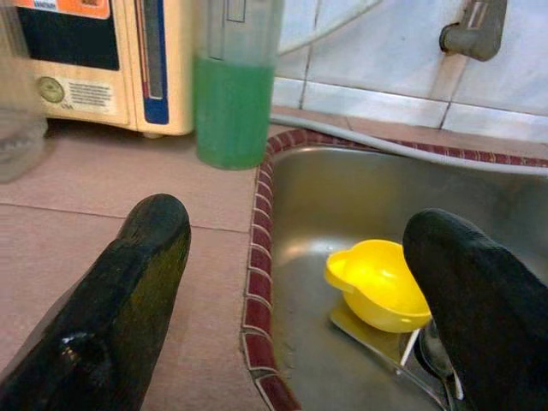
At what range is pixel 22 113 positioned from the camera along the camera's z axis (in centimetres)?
23.3

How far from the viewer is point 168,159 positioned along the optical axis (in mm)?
282

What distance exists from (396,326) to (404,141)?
209mm

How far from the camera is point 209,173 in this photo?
0.276 metres

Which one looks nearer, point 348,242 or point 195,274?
point 195,274

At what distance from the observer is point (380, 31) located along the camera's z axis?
1.312ft

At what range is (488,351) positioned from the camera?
2.67 inches

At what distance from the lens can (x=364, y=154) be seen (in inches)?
15.01

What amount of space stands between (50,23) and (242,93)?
5.36 inches

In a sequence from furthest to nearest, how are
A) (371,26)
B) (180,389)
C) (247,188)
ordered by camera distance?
(371,26)
(247,188)
(180,389)

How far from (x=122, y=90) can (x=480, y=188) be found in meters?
0.394

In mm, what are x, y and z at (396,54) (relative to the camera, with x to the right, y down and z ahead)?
(146, -186, 414)

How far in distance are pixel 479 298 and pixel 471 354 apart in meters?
0.013

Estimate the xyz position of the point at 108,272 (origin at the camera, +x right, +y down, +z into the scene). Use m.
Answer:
(-0.032, 0.012, 0.064)

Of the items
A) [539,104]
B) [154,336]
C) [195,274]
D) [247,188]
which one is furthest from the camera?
[539,104]

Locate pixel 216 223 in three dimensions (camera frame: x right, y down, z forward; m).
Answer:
(-0.039, 0.011, 0.224)

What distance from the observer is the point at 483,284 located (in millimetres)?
69

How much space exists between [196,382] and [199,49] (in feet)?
0.692

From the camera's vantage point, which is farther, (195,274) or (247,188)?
(247,188)

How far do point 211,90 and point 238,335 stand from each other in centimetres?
17.6

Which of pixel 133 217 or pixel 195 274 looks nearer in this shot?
pixel 133 217

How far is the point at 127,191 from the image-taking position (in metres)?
0.237

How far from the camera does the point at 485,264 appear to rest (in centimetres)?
7.1
